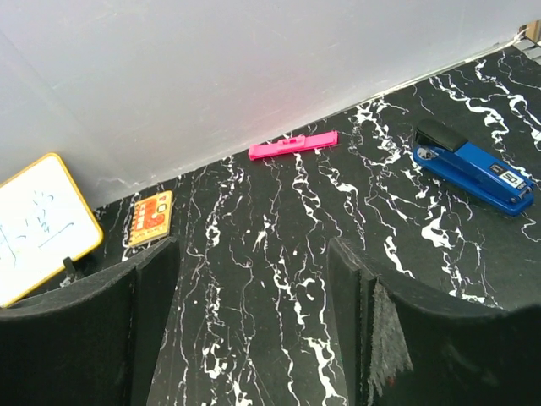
**Question:** How far to the side of the end effector does the blue stapler lie? Give it in centimeters. Answer in a sentence.
**Answer:** The sideways correction needed to align the end effector with the blue stapler is 23.9 centimeters to the right.

**Question:** How far does the camera sit from the blue stapler? Give it in centimeters. Answer in a sentence.
**Answer:** Relative to the camera, the blue stapler sits at a depth of 37.8 centimeters.

